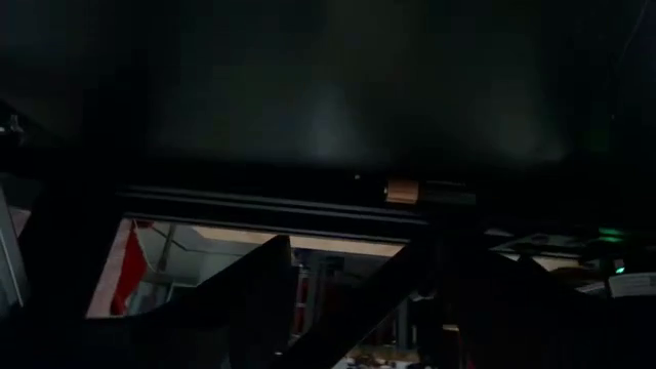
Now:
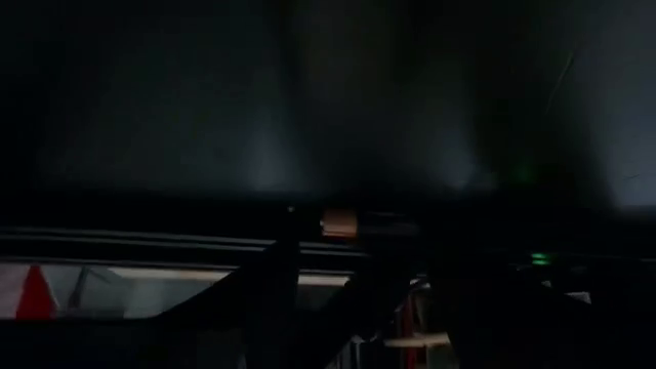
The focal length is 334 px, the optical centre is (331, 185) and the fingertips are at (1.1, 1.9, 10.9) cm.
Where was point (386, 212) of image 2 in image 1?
[445, 183]
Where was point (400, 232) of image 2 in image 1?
[458, 201]
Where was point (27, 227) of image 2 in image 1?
[141, 186]
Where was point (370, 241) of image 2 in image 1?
[429, 209]
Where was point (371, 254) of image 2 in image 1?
[429, 222]
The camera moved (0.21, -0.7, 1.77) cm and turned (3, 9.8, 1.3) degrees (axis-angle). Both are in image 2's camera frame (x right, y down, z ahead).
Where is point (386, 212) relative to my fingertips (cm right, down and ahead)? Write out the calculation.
In image 1: (445, 183)
Lens distortion: small
With the camera's turn undone = (445, 183) rotated by (-3, -9.8, -1.3) degrees = (384, 198)
Disparity in y = 198 - 212 = -14 px
Pixels from centre = 198 - 185 = 13 px
Depth = (focal length · move down - pixels from centre · move ahead) / disparity = (334 · (-0.7) - 13 · 1.77) / (-14) = (-233.8 - 23.01) / (-14) = -256.81 / (-14) = 18.3 cm
Right of the camera = (x - centre x) · depth / focal length = (386 - 331) · 18.3 / 334 = 3.0 cm
Down from the camera = (y - centre y) · depth / focal length = (212 - 185) · 18.3 / 334 = 1.5 cm
Offset = (right, down, depth) - fingertips = (3.0, 1.5, 18.3) - (1.1, 1.9, 10.9) = (1.9, -0.4, 7.4) cm
Between the fingers? no
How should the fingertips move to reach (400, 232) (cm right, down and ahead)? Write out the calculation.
In image 1: (458, 201)
Lens distortion: small
With the camera's turn undone = (458, 201) rotated by (-3, -9.8, -1.3) degrees = (397, 215)
Disparity in y = 215 - 232 = -17 px
Pixels from centre = 215 - 185 = 30 px
Depth = (focal length · move down - pixels from centre · move ahead) / disparity = (334 · (-0.7) - 30 · 1.77) / (-17) = (-233.8 - 53.1) / (-17) = -286.9 / (-17) = 16.9 cm
Right of the camera = (x - centre x) · depth / focal length = (400 - 331) · 16.9 / 334 = 3.5 cm
Down from the camera = (y - centre y) · depth / focal length = (232 - 185) · 16.9 / 334 = 2.4 cm
Offset = (right, down, depth) - fingertips = (3.5, 2.4, 16.9) - (1.1, 1.9, 10.9) = (2.4, 0.5, 6.0) cm
Between the fingers? no
